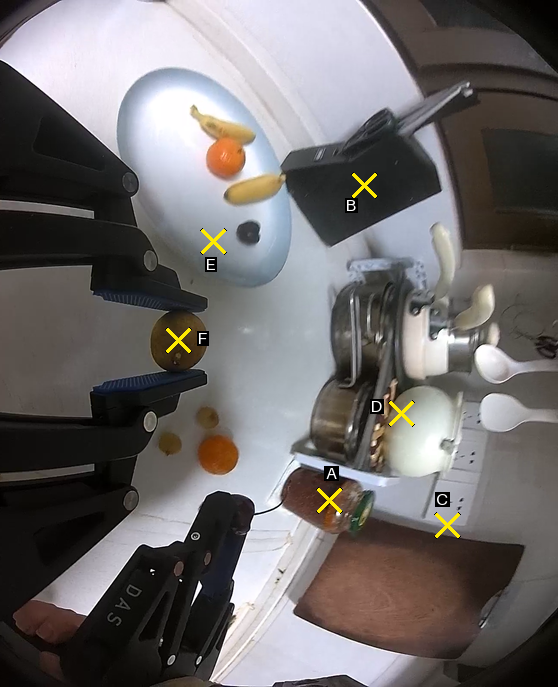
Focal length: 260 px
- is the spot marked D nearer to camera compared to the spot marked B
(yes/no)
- no
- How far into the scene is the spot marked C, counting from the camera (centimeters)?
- 30.8 cm
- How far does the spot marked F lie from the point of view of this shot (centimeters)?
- 10.5 cm
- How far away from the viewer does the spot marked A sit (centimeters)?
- 34.2 cm
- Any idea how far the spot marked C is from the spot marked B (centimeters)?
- 59.2 cm
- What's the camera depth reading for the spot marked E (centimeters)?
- 27.5 cm
